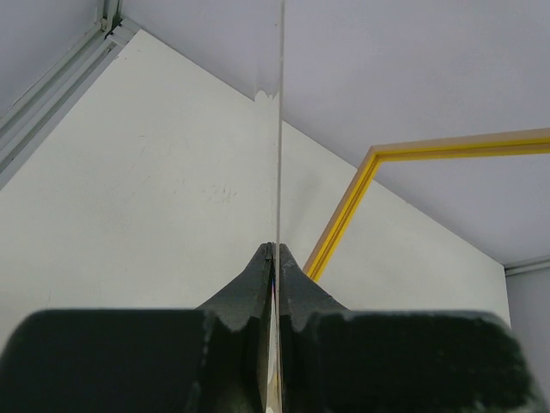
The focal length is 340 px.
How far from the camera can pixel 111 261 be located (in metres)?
0.454

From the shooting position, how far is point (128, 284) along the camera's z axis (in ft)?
1.492

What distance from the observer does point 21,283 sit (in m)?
0.397

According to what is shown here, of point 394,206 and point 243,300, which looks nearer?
point 243,300

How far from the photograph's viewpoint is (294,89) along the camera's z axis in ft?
2.120

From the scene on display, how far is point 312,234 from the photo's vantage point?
0.644 meters

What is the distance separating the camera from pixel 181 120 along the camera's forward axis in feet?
1.930

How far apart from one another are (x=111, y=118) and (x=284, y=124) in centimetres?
33.7

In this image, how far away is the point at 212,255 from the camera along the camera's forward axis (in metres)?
0.531

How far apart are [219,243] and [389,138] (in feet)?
1.344

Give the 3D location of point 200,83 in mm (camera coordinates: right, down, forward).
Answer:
(-146, -244, 638)

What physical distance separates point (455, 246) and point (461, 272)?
68 millimetres

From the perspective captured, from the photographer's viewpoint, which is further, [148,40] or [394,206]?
[394,206]

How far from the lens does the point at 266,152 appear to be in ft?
2.168

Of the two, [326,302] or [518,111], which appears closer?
[326,302]

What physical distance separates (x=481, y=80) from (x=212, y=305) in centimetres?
63.3

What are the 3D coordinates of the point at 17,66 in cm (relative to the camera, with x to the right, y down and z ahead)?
(-34.9, -19.5, 44.8)

